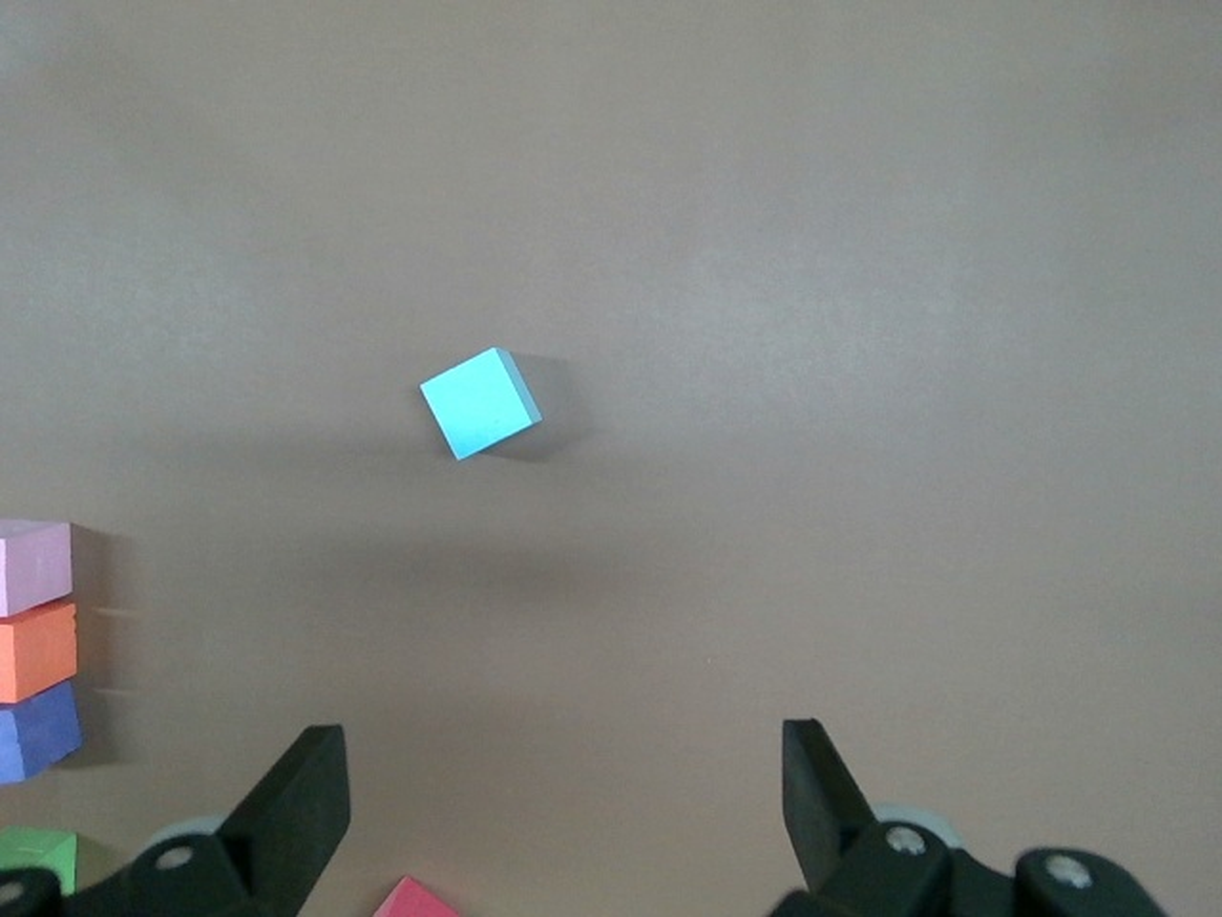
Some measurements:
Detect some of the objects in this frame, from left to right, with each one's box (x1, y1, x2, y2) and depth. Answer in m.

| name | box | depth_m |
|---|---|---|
| blue cube | [0, 680, 82, 785] | 0.578 |
| pink cube | [0, 520, 73, 617] | 0.566 |
| cyan cube | [420, 348, 542, 460] | 0.508 |

